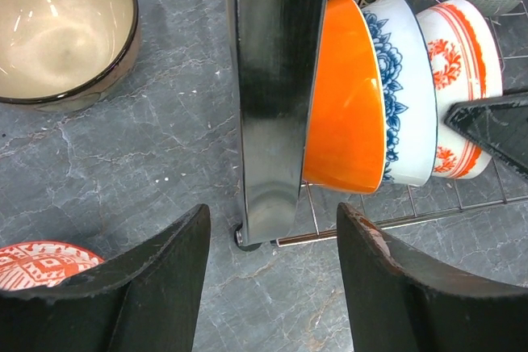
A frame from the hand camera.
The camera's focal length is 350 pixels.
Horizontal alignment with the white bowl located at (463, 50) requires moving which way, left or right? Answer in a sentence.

The lateral correction needed for the white bowl located at (463, 50) is to the right.

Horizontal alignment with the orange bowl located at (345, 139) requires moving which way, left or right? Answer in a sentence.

The lateral correction needed for the orange bowl located at (345, 139) is to the right.

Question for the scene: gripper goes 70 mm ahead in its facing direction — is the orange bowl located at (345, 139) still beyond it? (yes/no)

no

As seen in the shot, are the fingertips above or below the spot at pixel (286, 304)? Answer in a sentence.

The fingertips appear above the spot at pixel (286, 304) in the shot.

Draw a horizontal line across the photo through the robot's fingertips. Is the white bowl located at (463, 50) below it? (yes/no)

No.

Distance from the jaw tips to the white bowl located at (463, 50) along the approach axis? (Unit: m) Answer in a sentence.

The remaining forward travel before the fingers are even with the white bowl located at (463, 50) is 0.08 m.

